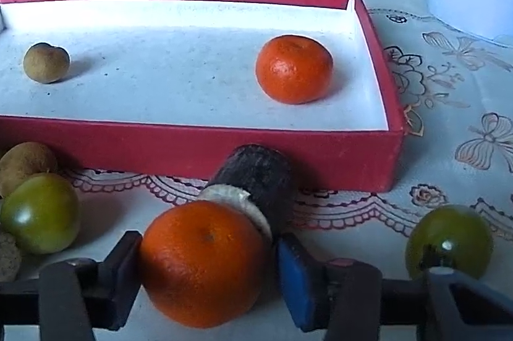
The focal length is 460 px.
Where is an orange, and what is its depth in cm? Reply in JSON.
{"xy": [203, 255], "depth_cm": 11.8}
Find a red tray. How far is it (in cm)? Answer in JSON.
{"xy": [159, 94], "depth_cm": 27.6}
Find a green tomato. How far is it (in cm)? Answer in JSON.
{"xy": [38, 213], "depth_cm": 16.3}
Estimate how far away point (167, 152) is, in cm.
20.0
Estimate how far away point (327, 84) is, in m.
0.252
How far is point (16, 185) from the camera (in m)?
0.187
